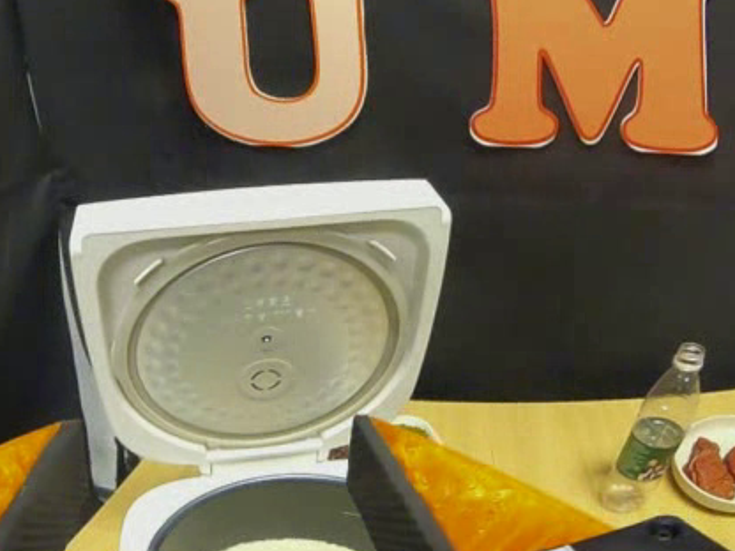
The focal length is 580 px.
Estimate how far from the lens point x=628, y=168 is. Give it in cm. 70.4 centimetres.
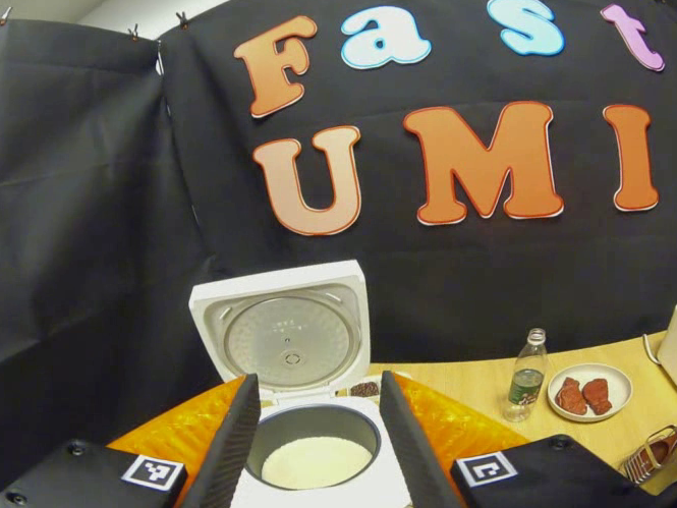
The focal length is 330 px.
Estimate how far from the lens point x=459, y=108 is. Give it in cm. 64.1 centimetres.
